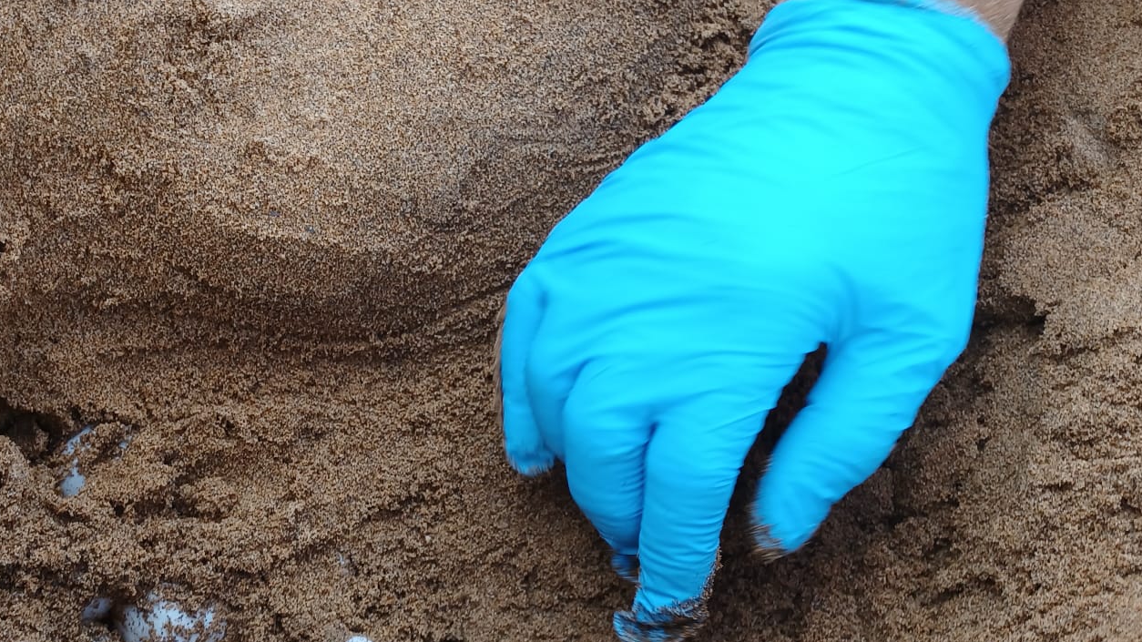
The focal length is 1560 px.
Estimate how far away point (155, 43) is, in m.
0.433
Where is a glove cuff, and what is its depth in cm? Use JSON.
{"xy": [892, 34], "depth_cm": 43.4}
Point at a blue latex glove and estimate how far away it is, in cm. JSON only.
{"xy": [757, 287], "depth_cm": 41.1}
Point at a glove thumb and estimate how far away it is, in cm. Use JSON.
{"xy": [842, 431], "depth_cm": 41.1}
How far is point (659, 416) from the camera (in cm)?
42.0
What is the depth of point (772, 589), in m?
0.448
